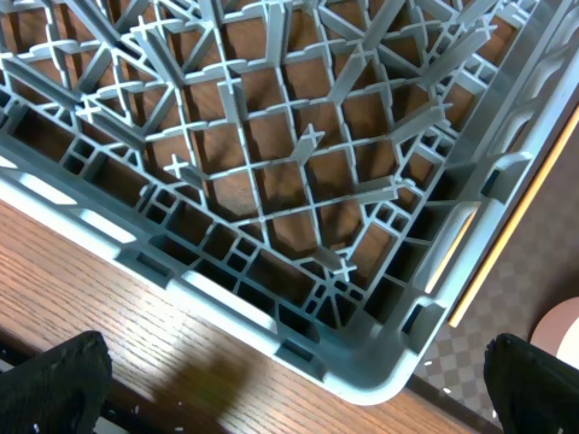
> Give me the range from the camera to the point at <563, 367>. Give it in cm.
7.4
> What depth would a depth sensor at the camera report for the point at <169, 92> (cm)?
28.3
> Quick sanity check: the point at <234, 21> more than 20 cm out from the camera? (Y/N)
Y
> Which is the more distant of the point at <332, 367> and the point at <507, 286>?
point at <507, 286>
> how far apart the point at <81, 248> and the point at <169, 92>
Give it in cm.
13.3
> Tell me the distance from the camera to the point at <65, 35>. Give it in cm.
28.7
> Determine whether the point at <81, 248> is located at a distance greater than 70 cm from the camera. (Y/N)
N
